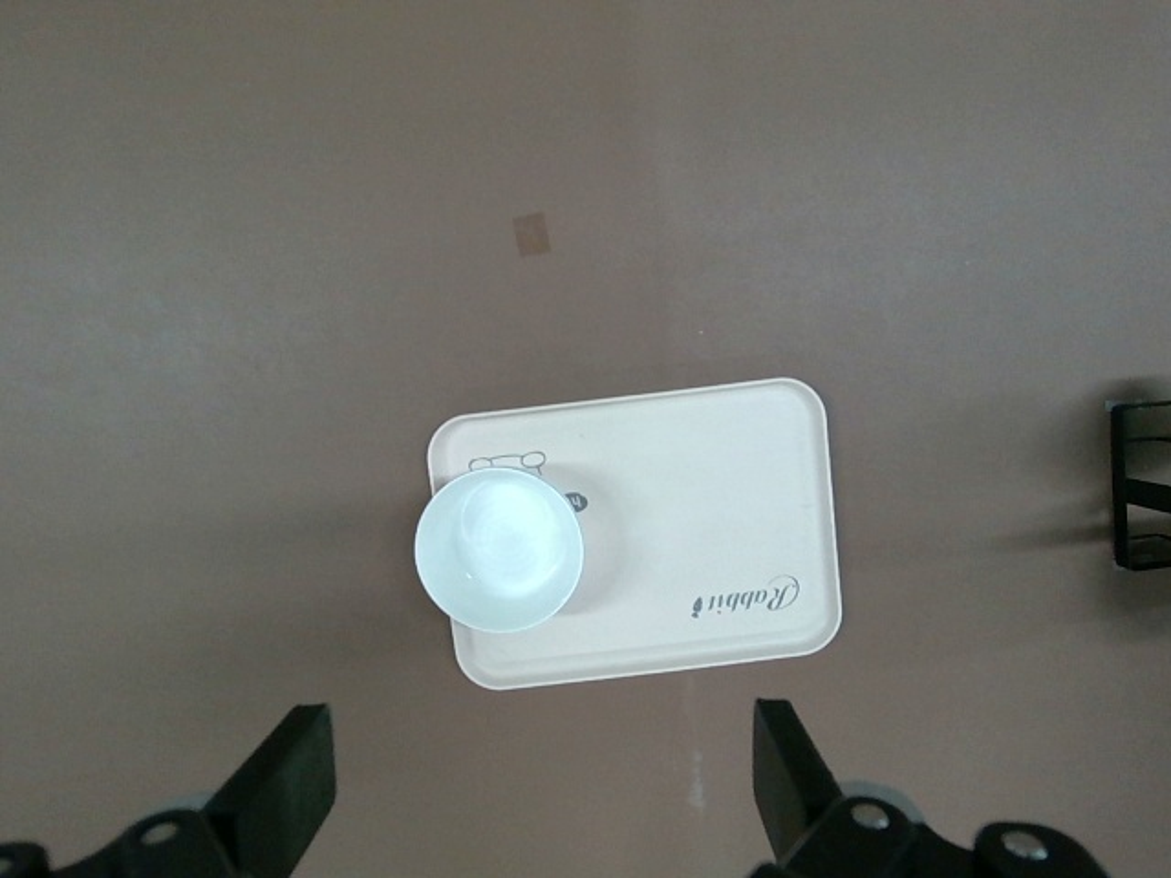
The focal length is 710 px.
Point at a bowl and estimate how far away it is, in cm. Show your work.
Location: (496, 549)
Edges: (414, 549), (582, 549)
Apparent span = 582 - 414 = 168 px
Actual span: about 11.9 cm
Distance = focal length * actual span / apparent span = 710 * 11.9 / 168 = 50.3 cm
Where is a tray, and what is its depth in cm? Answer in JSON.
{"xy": [730, 531], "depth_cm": 55.3}
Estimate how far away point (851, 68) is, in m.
0.518
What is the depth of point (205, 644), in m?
0.565
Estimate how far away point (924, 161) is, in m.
0.525
